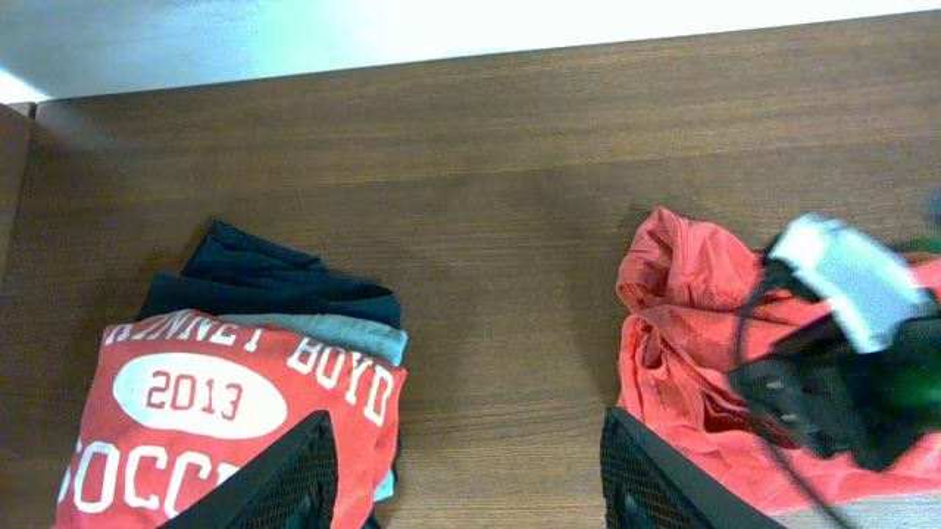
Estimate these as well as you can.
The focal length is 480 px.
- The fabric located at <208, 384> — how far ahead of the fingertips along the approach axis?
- 214 millimetres
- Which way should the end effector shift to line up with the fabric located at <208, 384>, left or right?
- left
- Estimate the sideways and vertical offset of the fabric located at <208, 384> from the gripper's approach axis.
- left by 201 millimetres and down by 169 millimetres
